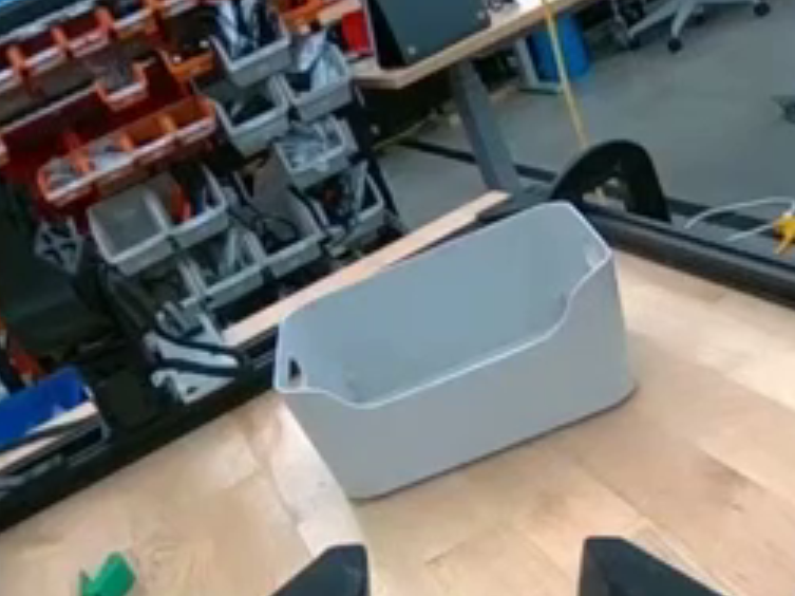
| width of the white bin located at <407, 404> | 18.0 centimetres |
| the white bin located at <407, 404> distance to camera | 54.7 centimetres |
